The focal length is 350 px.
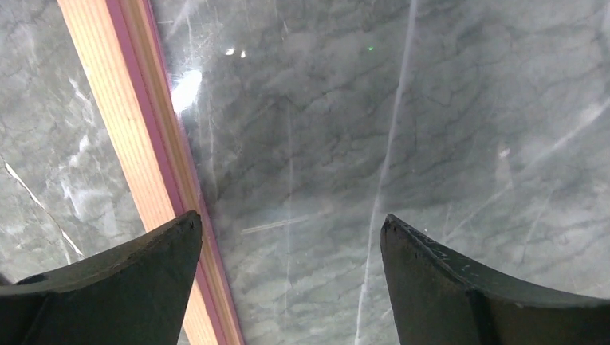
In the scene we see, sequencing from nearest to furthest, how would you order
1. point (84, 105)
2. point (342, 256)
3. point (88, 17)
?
point (88, 17) < point (84, 105) < point (342, 256)

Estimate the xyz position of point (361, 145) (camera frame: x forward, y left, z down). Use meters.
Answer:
(0.144, -0.024, -0.011)

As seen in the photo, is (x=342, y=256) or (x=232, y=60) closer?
(x=232, y=60)

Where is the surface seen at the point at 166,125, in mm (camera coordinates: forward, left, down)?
(138, 56, -19)

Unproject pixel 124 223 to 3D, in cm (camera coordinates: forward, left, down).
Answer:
(16.8, 8.9, 2.5)

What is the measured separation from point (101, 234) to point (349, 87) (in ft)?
0.46

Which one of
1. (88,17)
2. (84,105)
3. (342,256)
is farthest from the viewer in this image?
(342,256)

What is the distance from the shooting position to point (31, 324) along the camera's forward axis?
5.6 centimetres

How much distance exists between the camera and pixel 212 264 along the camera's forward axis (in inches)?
6.73

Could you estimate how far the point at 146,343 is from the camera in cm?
9.5

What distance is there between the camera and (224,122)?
0.14 metres

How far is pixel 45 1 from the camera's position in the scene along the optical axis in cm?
12.4

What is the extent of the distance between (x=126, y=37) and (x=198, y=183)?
65 mm

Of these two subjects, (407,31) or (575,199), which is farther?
(575,199)

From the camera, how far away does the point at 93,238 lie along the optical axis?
173mm

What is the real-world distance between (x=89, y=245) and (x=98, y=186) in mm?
39

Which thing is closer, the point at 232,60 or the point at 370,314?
the point at 232,60

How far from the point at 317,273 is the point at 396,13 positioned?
12.5 centimetres

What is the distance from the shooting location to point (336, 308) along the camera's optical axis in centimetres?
18.9

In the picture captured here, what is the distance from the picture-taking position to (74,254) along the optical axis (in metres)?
0.18

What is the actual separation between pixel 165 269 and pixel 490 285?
92mm

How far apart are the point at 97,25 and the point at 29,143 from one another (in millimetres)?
71

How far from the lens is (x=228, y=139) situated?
0.15 m
